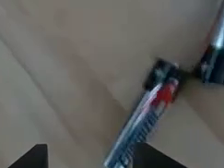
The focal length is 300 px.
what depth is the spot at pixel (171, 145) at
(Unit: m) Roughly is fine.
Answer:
approximately 0.13 m
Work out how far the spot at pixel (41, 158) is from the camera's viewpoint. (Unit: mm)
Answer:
approximately 87 mm
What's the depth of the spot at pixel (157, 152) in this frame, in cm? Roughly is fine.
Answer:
approximately 10 cm
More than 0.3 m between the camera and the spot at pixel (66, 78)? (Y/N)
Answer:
N
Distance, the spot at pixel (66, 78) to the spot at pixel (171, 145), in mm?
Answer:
approximately 53 mm
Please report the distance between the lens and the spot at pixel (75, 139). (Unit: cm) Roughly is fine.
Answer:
approximately 14 cm
